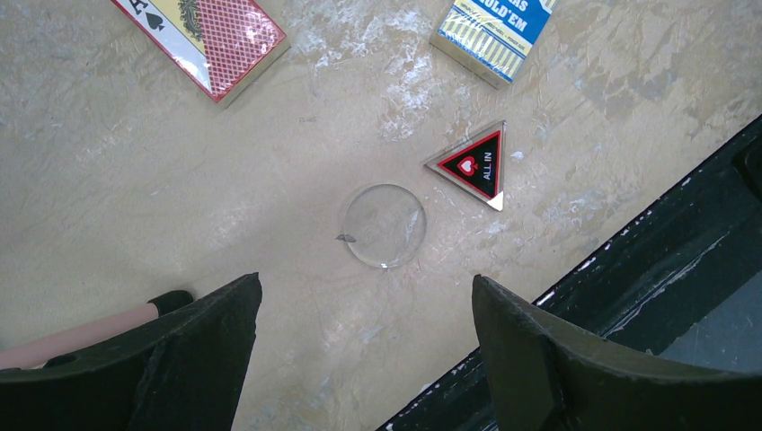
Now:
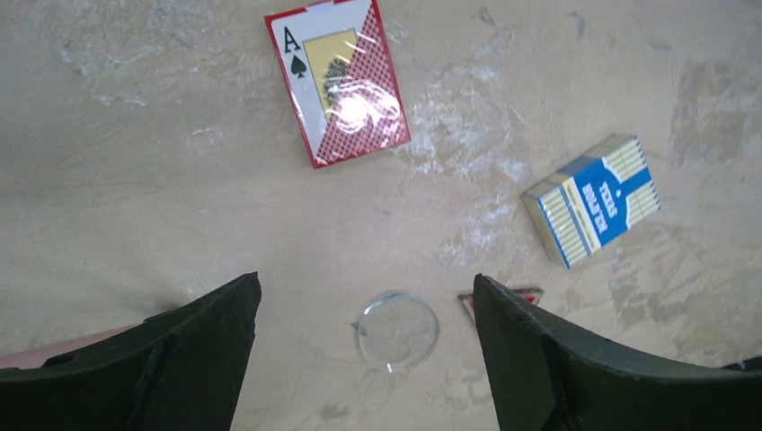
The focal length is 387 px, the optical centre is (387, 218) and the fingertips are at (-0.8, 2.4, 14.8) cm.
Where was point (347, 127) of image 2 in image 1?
[224, 51]
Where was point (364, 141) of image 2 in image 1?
[245, 56]
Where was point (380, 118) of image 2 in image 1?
[248, 29]
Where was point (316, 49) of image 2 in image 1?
out of view
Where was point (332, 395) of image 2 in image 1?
[357, 315]
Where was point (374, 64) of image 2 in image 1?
out of view
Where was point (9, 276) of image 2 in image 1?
[32, 320]
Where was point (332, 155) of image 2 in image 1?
[225, 83]
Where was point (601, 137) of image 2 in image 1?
out of view
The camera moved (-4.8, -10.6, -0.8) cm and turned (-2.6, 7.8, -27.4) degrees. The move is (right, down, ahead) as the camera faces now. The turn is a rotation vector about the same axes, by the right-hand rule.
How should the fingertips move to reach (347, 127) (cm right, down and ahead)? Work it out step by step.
In image 1: (224, 51)
Lens distortion: small
With the camera's turn undone = (224, 51) rotated by (2.6, -7.8, 27.4) degrees = (265, -54)
Disparity in y = -54 − 127 = -181 px
Pixels from centre = -54 − 218 = -272 px
Depth = (focal length × move down − pixels from centre × move ahead) ÷ disparity = (387 × (-10.6) − (-272) × (-0.8)) ÷ (-181) = (-4102.2 − 217.6) ÷ (-181) = -4319.8 ÷ (-181) = 23.9 cm
Right of the camera = (x − centre x) × depth ÷ focal length = (347 − 387) × 23.9 ÷ 387 = -2.5 cm
Down from the camera = (y − centre y) × depth ÷ focal length = (127 − 218) × 23.9 ÷ 387 = -5.6 cm
Offset = (right, down, depth) − fingertips = (-2.5, -5.6, 23.9) − (-0.8, 2.4, 14.8) = (-1.7, -8.0, 9.1) cm
Between the fingers? no
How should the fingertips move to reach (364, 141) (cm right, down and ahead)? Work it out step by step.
In image 1: (245, 56)
Lens distortion: small
With the camera's turn undone = (245, 56) rotated by (2.6, -7.8, 27.4) degrees = (284, -37)
Disparity in y = -37 − 141 = -178 px
Pixels from centre = -37 − 218 = -255 px
Depth = (focal length × move down − pixels from centre × move ahead) ÷ disparity = (387 × (-10.6) − (-255) × (-0.8)) ÷ (-178) = (-4102.2 − 204) ÷ (-178) = -4306.2 ÷ (-178) = 24.2 cm
Right of the camera = (x − centre x) × depth ÷ focal length = (364 − 387) × 24.2 ÷ 387 = -1.4 cm
Down from the camera = (y − centre y) × depth ÷ focal length = (141 − 218) × 24.2 ÷ 387 = -4.8 cm
Offset = (right, down, depth) − fingertips = (-1.4, -4.8, 24.2) − (-0.8, 2.4, 14.8) = (-0.6, -7.2, 9.4) cm
Between the fingers? no
